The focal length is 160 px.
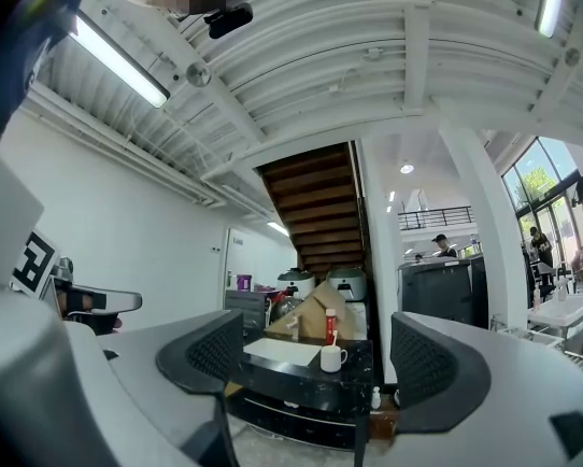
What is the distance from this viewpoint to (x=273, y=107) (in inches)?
56.14

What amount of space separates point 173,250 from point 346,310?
252.1 cm

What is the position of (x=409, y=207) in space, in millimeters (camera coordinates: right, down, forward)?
(5343, -1221, 6217)

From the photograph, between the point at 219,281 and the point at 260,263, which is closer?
the point at 219,281

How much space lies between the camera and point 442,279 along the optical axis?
2.872ft

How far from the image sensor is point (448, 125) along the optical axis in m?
0.910

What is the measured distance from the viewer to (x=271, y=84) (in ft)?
3.914

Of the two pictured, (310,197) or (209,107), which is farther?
(310,197)

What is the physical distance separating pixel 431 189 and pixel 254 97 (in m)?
7.123

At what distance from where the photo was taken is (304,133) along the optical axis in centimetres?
147.4

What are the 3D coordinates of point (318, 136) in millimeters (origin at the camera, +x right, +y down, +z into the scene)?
(259, -991, 1484)

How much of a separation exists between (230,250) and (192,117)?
244.2 centimetres

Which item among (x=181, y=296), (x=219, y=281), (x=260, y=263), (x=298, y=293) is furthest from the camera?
(x=260, y=263)

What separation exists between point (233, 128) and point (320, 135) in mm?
1006

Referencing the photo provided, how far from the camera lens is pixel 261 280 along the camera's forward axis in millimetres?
4043

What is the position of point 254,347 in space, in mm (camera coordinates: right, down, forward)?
(-236, 673, 856)

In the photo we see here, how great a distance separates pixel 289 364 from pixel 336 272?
1.507m

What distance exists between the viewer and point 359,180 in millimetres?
2342

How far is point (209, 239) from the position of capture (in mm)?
2874

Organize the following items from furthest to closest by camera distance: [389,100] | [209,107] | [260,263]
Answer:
[260,263], [209,107], [389,100]

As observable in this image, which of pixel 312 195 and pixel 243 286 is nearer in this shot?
pixel 243 286

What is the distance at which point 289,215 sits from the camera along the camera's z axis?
2634 millimetres

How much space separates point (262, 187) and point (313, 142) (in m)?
1.140
